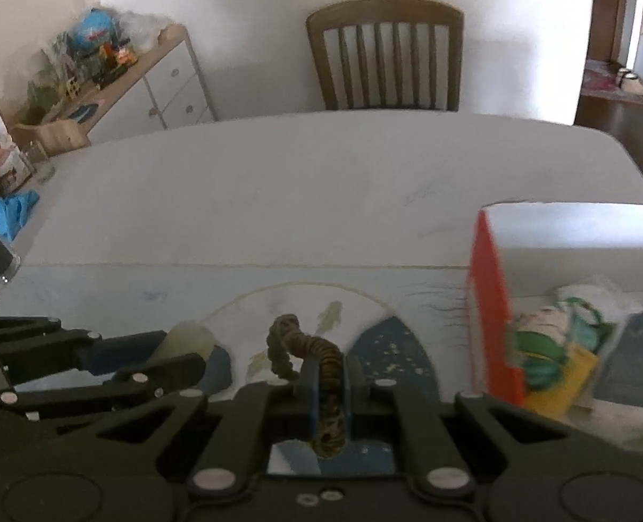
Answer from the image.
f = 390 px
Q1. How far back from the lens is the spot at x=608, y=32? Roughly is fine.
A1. 1.97 metres.

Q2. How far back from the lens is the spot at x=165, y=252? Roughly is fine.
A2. 0.44 metres.

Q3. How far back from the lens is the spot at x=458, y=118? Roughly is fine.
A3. 0.52 metres.

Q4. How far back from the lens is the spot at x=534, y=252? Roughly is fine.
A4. 0.28 metres.

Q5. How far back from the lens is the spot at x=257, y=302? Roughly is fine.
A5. 0.38 metres.

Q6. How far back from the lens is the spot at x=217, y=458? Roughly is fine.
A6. 0.06 metres.

